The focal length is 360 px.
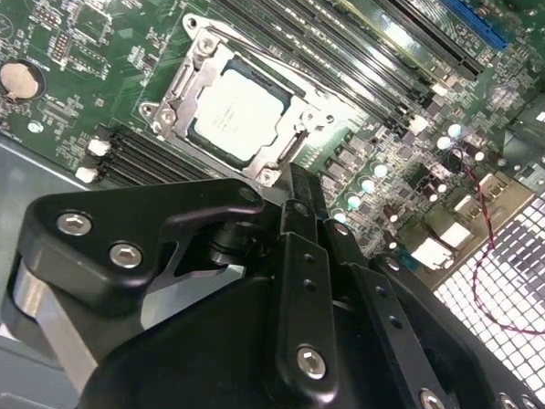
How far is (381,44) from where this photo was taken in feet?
0.664

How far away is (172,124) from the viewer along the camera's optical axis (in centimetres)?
21.8

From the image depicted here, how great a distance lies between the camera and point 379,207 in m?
0.254

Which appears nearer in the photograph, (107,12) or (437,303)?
(437,303)

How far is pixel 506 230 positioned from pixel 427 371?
181mm

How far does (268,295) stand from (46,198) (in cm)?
5.2

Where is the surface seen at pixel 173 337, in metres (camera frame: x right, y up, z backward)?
(-0.018, -0.024, -0.064)

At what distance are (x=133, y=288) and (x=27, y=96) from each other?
0.199m

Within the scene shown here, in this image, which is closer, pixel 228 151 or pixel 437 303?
pixel 437 303

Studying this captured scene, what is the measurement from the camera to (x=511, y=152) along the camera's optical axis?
230 mm

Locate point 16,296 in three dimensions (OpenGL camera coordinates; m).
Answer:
(-0.053, -0.019, -0.074)

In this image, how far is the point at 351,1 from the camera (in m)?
0.193

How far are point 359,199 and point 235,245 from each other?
0.149 m

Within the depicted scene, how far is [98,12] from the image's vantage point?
0.639ft

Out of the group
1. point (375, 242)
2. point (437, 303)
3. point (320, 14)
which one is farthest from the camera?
point (375, 242)

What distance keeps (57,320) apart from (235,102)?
0.165 meters

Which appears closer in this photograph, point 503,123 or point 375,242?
point 503,123

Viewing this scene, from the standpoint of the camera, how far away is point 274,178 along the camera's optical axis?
23.6cm

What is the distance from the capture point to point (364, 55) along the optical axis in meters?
0.205

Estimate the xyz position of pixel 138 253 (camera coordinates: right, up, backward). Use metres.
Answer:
(-0.027, -0.010, -0.073)

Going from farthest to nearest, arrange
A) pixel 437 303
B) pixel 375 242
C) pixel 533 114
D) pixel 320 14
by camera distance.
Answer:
pixel 375 242 → pixel 533 114 → pixel 320 14 → pixel 437 303

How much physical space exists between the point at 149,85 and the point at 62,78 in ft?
0.166

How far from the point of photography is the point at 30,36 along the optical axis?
0.655 ft
